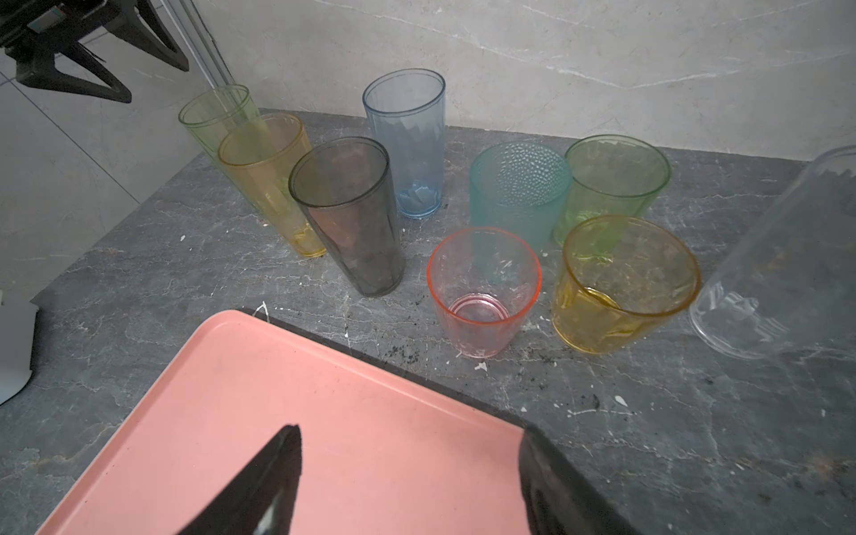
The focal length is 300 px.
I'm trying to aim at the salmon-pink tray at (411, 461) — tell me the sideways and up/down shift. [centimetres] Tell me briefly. Just 0.5 cm to the right and 15.0 cm down.
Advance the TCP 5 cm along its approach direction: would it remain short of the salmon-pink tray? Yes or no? Yes
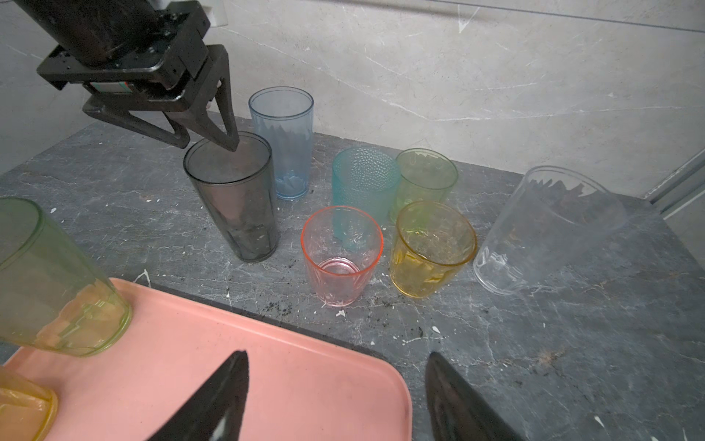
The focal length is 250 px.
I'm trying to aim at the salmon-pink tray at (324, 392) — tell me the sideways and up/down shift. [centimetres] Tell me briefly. Just 1.0 cm to the left and 16.1 cm down.
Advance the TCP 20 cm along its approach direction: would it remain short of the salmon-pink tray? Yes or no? No
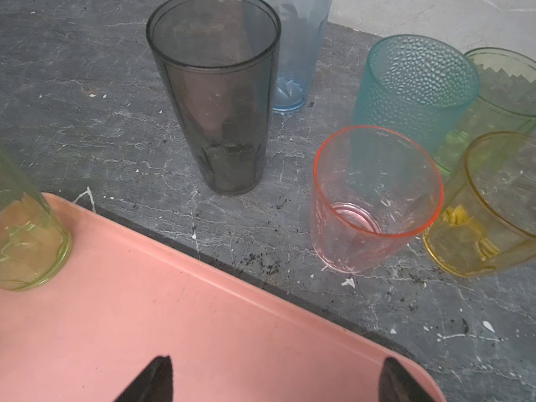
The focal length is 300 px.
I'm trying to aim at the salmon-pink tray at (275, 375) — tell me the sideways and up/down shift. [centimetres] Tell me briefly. Just 0.2 cm to the right and 11.2 cm down.
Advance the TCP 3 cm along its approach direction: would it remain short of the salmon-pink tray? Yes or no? Yes
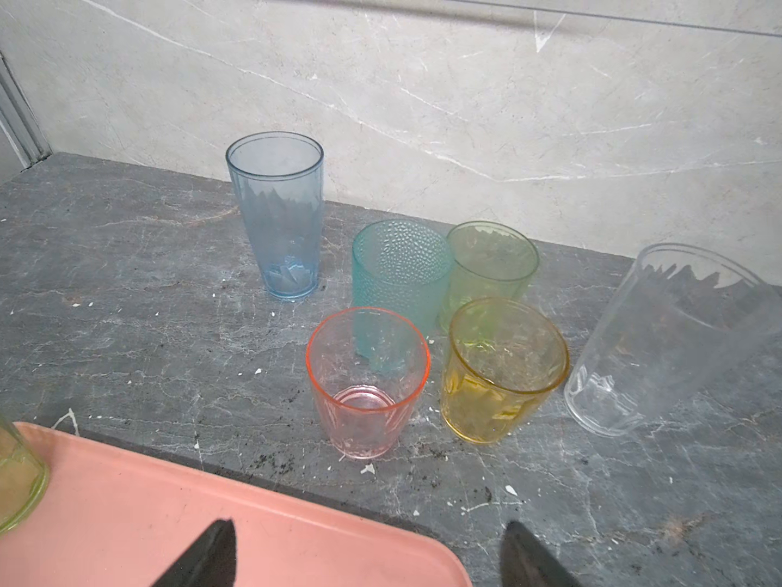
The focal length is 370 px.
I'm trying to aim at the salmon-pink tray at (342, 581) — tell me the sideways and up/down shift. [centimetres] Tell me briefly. Just 1.4 cm to the left and 15.8 cm down.
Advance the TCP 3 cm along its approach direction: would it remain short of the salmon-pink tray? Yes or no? Yes
